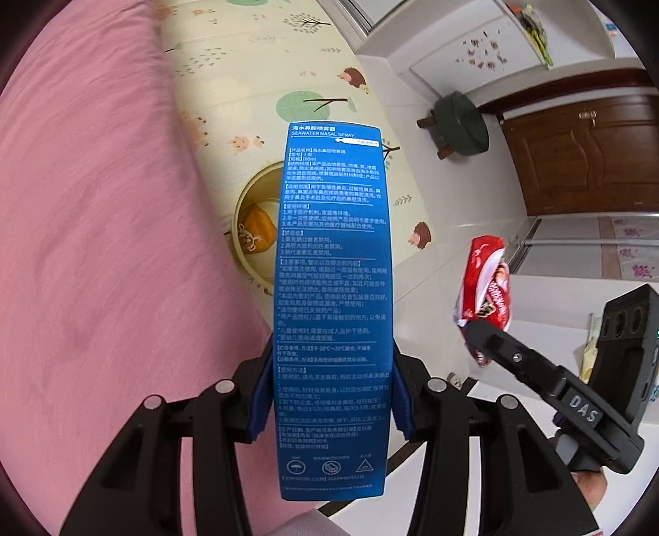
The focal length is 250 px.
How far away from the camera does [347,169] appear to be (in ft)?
0.34

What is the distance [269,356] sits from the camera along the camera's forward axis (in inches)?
3.69

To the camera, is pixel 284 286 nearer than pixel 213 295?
Yes

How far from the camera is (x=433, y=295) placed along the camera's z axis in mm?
1086

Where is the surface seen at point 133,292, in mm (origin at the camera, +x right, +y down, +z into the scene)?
(-153, 13, 152)

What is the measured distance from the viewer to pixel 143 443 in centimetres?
4.4

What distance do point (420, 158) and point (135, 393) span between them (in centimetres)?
123.2

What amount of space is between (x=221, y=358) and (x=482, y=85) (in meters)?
1.43

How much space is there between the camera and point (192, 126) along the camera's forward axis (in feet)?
1.88

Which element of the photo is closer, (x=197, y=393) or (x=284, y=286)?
(x=284, y=286)

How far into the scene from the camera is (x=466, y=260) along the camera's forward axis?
3.987 ft

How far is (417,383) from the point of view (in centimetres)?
8.0

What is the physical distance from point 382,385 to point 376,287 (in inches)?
1.50

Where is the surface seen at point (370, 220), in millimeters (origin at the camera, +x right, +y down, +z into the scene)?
(16, -22, 100)

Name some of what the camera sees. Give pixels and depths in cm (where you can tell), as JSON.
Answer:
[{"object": "blue nasal-spray box", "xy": [331, 288], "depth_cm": 9.4}, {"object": "pink bed", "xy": [103, 205]}]

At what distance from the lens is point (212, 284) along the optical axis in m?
0.19

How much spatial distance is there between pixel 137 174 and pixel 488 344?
280 millimetres

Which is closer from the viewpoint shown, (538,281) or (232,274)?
(232,274)
